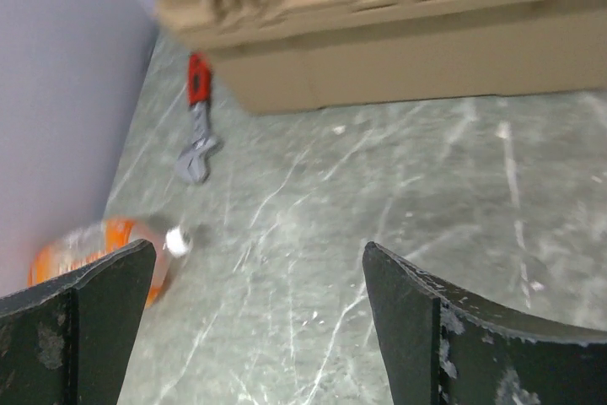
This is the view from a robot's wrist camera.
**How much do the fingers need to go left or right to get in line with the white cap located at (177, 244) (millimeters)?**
left 98 mm

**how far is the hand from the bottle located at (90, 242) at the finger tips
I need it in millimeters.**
about 329 mm

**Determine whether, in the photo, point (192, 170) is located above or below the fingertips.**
above

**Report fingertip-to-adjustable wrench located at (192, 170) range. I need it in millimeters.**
about 345 mm

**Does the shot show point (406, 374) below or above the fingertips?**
below

